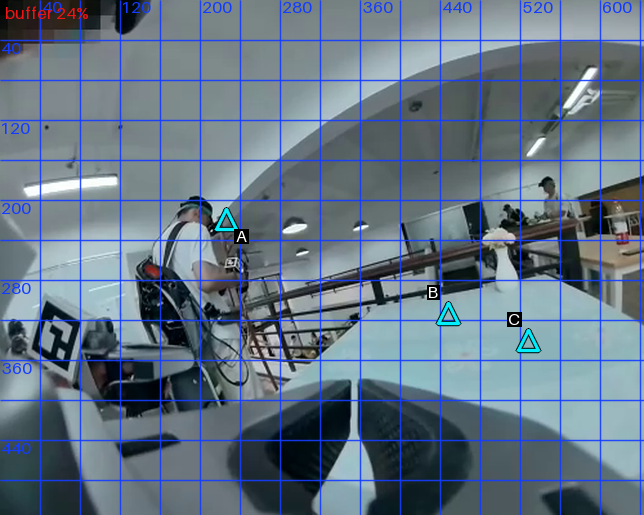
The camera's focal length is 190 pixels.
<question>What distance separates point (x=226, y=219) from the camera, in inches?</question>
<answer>About 100.5 inches.</answer>
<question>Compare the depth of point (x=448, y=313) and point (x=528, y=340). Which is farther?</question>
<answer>Point (x=448, y=313).</answer>
